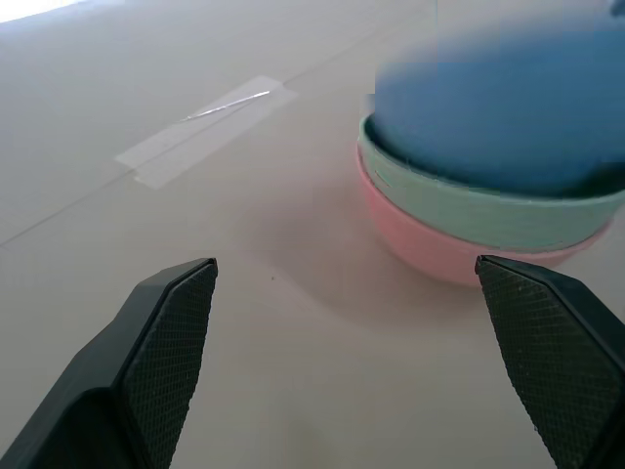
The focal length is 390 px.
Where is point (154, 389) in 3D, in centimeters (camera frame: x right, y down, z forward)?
(-2.6, 2.6, 6.5)

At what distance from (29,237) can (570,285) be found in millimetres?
295

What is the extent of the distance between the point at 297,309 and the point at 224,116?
213 millimetres

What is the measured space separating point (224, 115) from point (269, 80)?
0.247 ft

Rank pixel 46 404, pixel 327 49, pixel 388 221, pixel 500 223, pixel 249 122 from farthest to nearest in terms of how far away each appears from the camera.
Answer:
1. pixel 327 49
2. pixel 249 122
3. pixel 388 221
4. pixel 500 223
5. pixel 46 404

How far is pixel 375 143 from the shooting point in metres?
0.192

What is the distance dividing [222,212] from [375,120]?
12.4 cm

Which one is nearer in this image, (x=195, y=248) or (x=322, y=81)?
(x=195, y=248)

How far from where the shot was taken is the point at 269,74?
0.400m

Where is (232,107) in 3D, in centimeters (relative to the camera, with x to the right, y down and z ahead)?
(-7.3, -12.0, 35.7)

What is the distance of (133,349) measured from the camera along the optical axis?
61mm

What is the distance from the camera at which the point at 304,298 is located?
0.215m

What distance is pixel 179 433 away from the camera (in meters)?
0.075

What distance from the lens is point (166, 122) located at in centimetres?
34.1

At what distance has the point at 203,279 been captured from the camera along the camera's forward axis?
93 millimetres

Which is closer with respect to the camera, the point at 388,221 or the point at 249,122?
the point at 388,221

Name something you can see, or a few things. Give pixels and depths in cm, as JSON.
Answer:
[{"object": "pink bowl", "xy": [430, 250], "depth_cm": 19.0}, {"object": "green bowl", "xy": [470, 200], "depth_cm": 15.9}]

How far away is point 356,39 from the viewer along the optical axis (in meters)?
0.463
